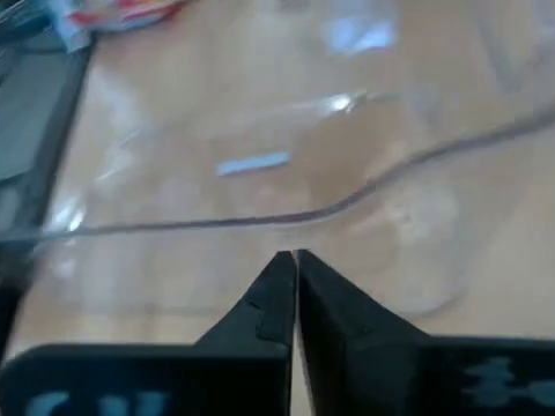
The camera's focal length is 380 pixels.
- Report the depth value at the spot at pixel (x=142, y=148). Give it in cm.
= 28.6
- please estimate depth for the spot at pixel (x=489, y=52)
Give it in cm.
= 24.2
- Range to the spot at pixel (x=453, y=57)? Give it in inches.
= 9.8
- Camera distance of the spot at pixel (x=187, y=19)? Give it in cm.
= 41.7
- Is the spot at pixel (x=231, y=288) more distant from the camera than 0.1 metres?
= Yes.
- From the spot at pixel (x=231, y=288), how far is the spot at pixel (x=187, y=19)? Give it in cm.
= 35.3
